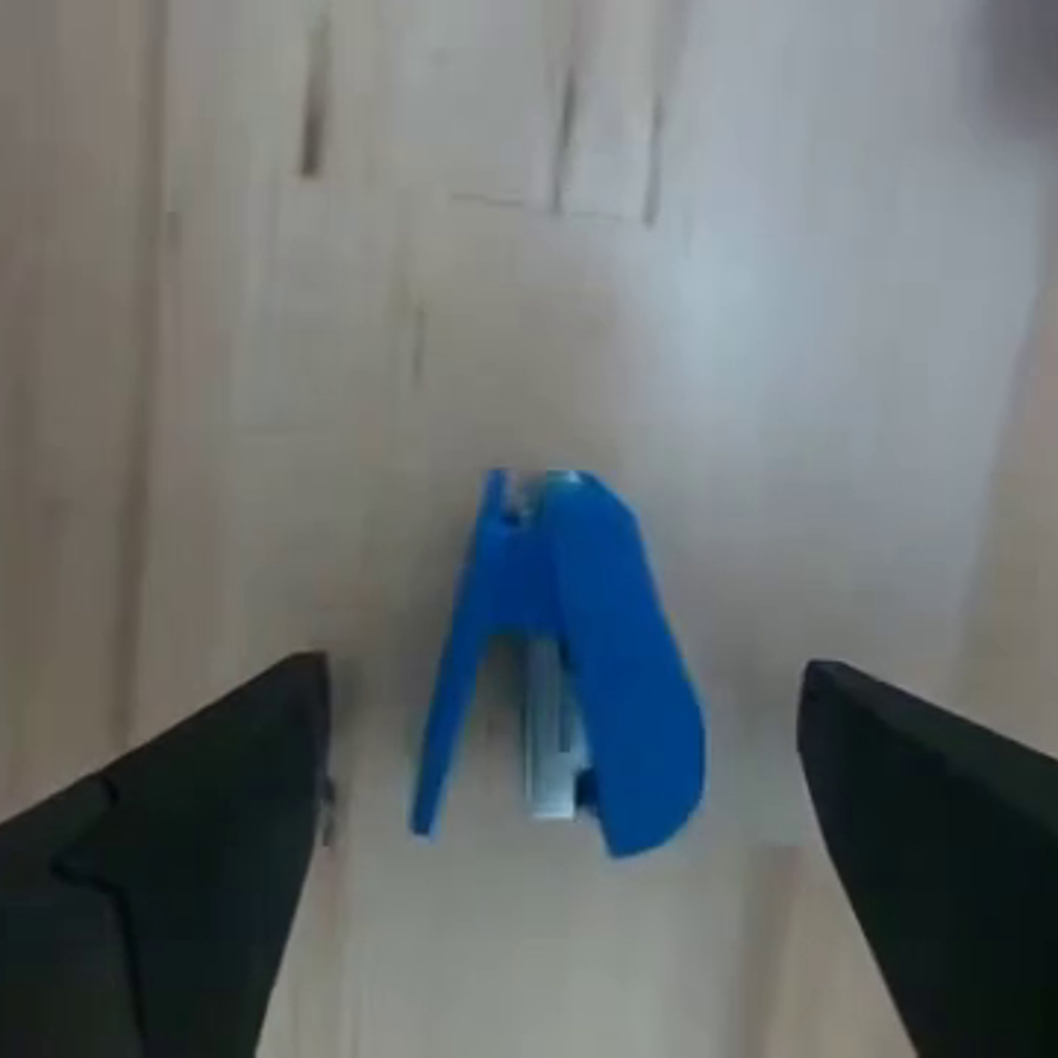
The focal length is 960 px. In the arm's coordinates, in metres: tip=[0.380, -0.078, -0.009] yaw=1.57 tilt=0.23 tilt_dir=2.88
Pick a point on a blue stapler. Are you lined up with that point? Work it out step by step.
Blue stapler: pixel (562, 662)
Where the gripper would land: (571, 697)
Gap right in the picture ~ -0.003 m
Gap up in the picture ~ 0.007 m
Picture right, in the arm's axes = (cos(yaw), sin(yaw)) = (cos(1.57), sin(1.57)) = (0.001, 1.000)
Picture up, in the arm's axes = (-sin(yaw), cos(yaw)) = (-1.000, 0.001)
Move = gap right * picture right + gap up * picture up = -0.003 * (0.001, 1.000) + 0.007 * (-1.000, 0.001) = (-0.007, -0.003) m
New position = tip + move = (0.380, -0.078) + (-0.007, -0.003) = (0.373, -0.081) m
Distance to move = sqrt((-0.007)**2 + (-0.003)**2) = 0.008 m
Lined up (within 0.02 m)? 0.008 < 0.02, so yes
